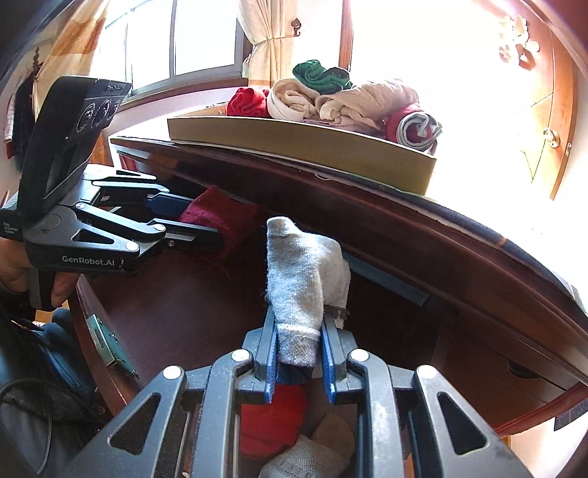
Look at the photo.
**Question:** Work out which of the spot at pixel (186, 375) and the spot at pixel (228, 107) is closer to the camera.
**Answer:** the spot at pixel (186, 375)

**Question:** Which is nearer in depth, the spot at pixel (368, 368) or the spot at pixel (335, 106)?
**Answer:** the spot at pixel (368, 368)

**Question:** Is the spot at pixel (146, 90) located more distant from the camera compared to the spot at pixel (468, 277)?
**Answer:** yep

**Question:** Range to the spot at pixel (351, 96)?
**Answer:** 21.6 centimeters

